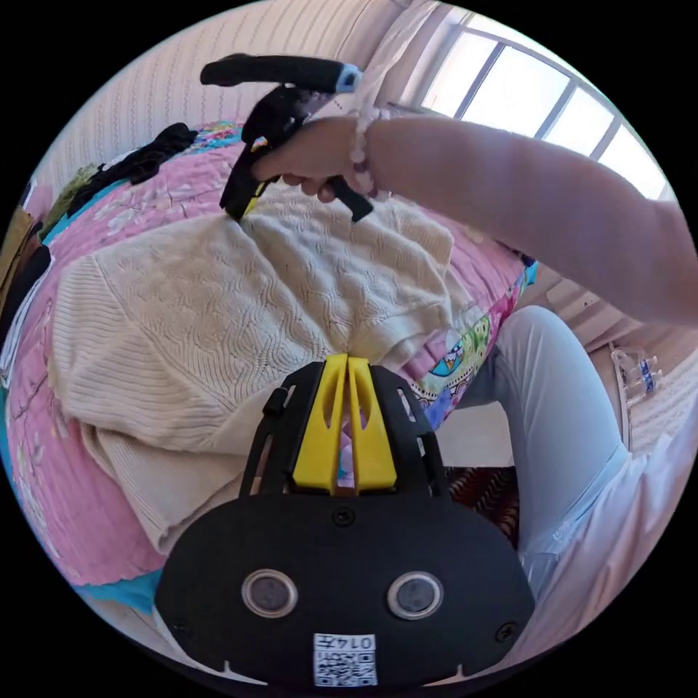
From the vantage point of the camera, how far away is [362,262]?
8.53 inches

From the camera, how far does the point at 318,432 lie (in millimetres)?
76

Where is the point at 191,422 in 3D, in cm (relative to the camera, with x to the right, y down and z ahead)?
(-11.2, 4.6, 11.2)

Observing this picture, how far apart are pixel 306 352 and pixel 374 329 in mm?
66

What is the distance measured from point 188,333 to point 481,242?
595 mm

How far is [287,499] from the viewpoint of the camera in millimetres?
49

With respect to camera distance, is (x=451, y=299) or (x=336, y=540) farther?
(x=451, y=299)

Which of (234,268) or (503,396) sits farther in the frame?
(503,396)

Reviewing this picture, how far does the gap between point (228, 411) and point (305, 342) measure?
78 mm

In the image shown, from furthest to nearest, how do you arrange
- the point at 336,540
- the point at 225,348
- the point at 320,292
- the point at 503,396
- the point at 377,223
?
the point at 503,396 > the point at 377,223 > the point at 320,292 > the point at 225,348 > the point at 336,540

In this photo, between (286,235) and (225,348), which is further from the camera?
(286,235)

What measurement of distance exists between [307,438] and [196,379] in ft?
0.371

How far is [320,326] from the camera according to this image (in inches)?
6.74

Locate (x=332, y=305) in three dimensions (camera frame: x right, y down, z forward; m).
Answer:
(-0.018, -0.046, 0.182)

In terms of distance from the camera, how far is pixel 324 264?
0.648 ft

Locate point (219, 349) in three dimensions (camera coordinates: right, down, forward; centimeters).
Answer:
(-10.2, -0.5, 13.8)

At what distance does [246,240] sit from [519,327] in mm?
457

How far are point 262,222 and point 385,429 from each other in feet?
0.819

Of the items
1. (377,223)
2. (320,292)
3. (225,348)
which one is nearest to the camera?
(225,348)

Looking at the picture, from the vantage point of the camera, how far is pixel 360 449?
2.77 inches

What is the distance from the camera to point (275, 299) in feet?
0.545

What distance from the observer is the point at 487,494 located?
28.6 centimetres

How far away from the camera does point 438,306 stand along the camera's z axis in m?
0.232
